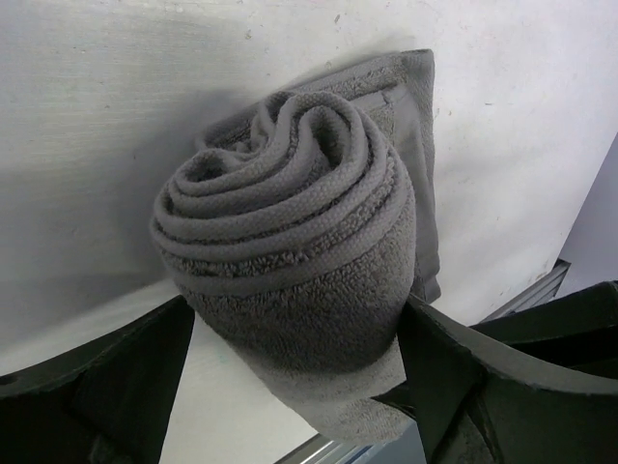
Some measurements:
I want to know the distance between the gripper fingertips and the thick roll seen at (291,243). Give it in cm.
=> 5.9 centimeters
